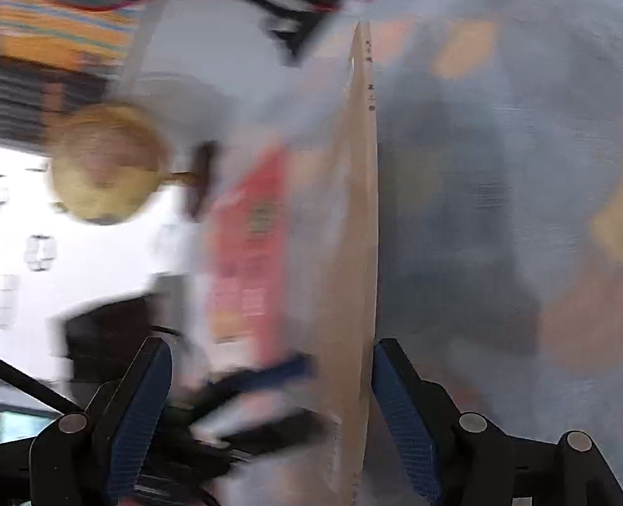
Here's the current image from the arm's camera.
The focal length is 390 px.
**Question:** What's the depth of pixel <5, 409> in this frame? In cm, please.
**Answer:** Roughly 218.1 cm

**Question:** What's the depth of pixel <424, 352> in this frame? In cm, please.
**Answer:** Roughly 19.7 cm

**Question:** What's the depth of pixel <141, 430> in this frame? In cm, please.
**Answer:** Roughly 8.1 cm

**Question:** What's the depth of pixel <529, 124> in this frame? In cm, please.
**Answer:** Roughly 16.4 cm

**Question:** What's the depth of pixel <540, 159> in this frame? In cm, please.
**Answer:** Roughly 15.7 cm

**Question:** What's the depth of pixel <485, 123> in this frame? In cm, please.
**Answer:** Roughly 18.7 cm

